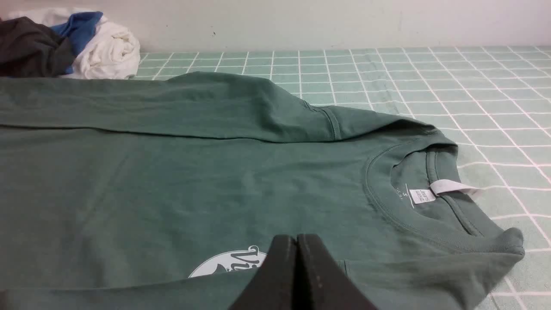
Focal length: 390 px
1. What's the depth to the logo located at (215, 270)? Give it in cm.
The logo located at (215, 270) sits about 30.5 centimeters away.
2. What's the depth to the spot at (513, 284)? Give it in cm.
The spot at (513, 284) sits about 28.5 centimeters away.
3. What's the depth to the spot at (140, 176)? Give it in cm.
The spot at (140, 176) sits about 41.1 centimeters away.
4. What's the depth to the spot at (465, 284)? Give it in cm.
The spot at (465, 284) sits about 28.7 centimeters away.
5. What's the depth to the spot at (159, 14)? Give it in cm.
The spot at (159, 14) sits about 72.0 centimeters away.
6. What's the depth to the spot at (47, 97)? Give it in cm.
The spot at (47, 97) sits about 58.3 centimeters away.
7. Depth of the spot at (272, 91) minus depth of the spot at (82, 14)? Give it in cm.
Approximately -17.5 centimeters.
